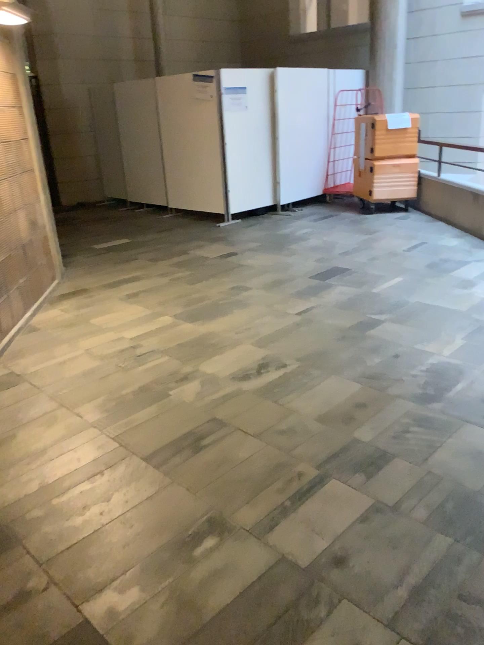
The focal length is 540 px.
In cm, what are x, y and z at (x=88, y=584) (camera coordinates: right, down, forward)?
(-51, 90, 179)

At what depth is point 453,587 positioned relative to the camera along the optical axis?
5.62ft

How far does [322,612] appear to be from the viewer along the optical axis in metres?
1.65

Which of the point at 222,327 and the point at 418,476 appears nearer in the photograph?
the point at 418,476

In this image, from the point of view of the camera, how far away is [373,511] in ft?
6.66

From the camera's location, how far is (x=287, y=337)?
3607 millimetres

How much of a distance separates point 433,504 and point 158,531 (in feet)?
3.43

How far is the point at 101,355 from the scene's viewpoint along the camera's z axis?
3523 millimetres

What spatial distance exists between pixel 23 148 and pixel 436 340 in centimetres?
333

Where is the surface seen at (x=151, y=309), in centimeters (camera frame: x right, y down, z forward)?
(-71, -4, 427)

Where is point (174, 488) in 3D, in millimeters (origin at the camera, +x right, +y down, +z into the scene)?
(-278, 720, 2223)

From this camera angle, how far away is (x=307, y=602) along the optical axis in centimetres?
168

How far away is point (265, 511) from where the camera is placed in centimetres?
207

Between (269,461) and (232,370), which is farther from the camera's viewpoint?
(232,370)

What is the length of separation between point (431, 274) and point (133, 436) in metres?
3.14

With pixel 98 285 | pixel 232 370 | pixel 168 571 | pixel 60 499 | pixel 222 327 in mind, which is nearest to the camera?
pixel 168 571

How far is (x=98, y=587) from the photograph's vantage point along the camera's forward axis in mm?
1777

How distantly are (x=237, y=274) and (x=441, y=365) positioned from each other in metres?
2.32

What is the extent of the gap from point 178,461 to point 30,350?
175 cm

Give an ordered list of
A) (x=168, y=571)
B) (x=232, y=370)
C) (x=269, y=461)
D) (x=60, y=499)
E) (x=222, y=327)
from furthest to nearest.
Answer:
(x=222, y=327)
(x=232, y=370)
(x=269, y=461)
(x=60, y=499)
(x=168, y=571)

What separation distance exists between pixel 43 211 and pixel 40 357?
1825 mm

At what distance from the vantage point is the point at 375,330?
12.0 feet

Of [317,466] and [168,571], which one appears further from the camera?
[317,466]
